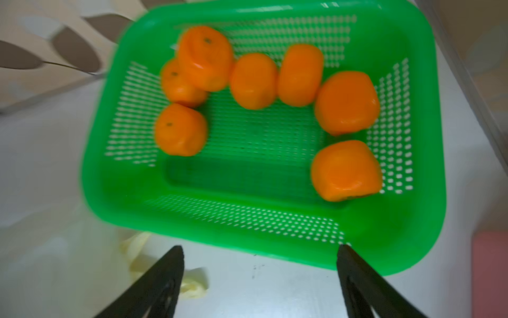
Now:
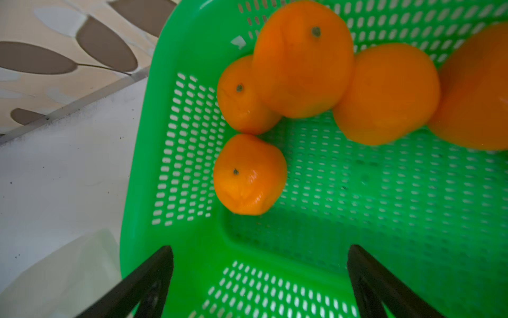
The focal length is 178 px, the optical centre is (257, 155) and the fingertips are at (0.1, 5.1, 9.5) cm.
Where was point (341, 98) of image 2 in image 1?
[227, 79]
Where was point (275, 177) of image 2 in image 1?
[196, 129]
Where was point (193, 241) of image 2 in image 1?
[139, 178]
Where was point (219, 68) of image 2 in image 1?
[161, 62]
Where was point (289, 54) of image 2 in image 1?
[194, 52]
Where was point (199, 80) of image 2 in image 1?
[147, 69]
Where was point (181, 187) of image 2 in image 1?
[130, 137]
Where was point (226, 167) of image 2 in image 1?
[163, 122]
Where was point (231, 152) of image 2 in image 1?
[167, 113]
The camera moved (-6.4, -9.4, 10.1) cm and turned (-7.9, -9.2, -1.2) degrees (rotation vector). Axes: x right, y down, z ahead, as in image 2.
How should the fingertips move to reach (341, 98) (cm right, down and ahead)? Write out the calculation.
In image 1: (227, 79)
Lens distortion: small
Without the rotation = (227, 79) rotated by (7.9, 9.2, 1.2) degrees = (257, 49)
Parallax in x = 257 - 341 = -84 px
Pixels from centre = 257 - 257 = 0 px
Depth = (focal length * move right - pixels from centre * move ahead) / parallax = (178 * (-6.4) - 0 * 10.1) / (-84) = (-1139.2 - 0) / (-84) = -1139.2 / (-84) = 13.6 cm
Right of the camera: about 6.4 cm
Down from the camera: about -4.0 cm
From the fingertips = (right, down, depth) - fingertips = (6.4, -4.0, 13.6) - (0.1, 5.1, 9.5) = (6.3, -9.1, 4.1) cm
Between the fingers? no
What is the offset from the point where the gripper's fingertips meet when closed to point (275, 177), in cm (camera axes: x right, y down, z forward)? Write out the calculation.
In image 1: (196, 129)
Lens distortion: small
Without the rotation = (196, 129) rotated by (7.9, 9.2, 1.2) degrees = (226, 104)
Parallax in y = 104 - 177 = -73 px
Pixels from centre = 104 - 155 = -51 px
Depth = (focal length * move down - pixels from centre * move ahead) / parallax = (178 * (-9.4) - (-51) * 10.1) / (-73) = (-1673.2 - (-515.1)) / (-73) = -1158.1 / (-73) = 15.9 cm
Right of the camera: about 1.6 cm
Down from the camera: about 1.8 cm
From the fingertips = (right, down, depth) - fingertips = (1.6, 1.8, 15.9) - (0.1, 5.1, 9.5) = (1.5, -3.3, 6.4) cm
Between the fingers? no
